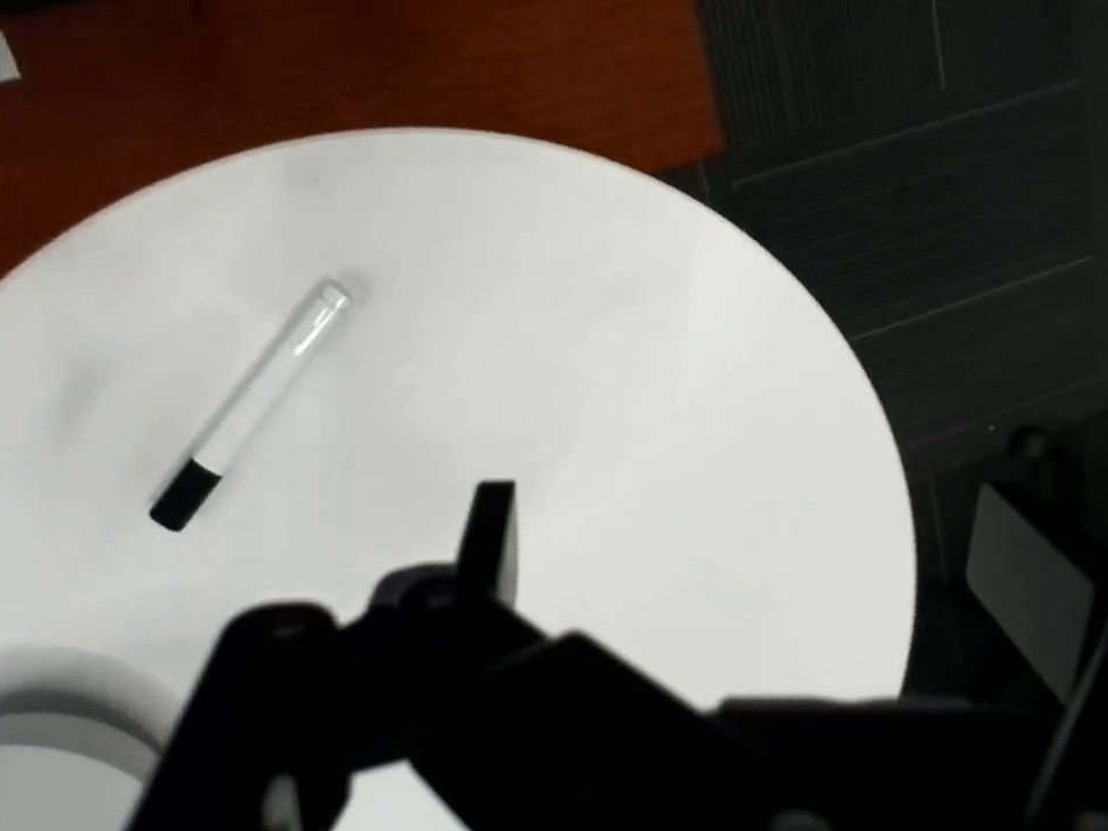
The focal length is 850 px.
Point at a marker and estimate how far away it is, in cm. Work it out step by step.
Pixel: (261, 388)
Edges: (159, 523), (338, 284)
Size in pixels = √((338 - 159)² + (523 - 284)²) = 299 px
Actual size ≈ 14.0 cm
Distance = focal length · actual size / size in pixels = 850 · 14.0 / 299 = 39.8 cm
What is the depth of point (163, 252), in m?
0.390
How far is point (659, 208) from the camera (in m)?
0.447
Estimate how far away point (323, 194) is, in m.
0.403
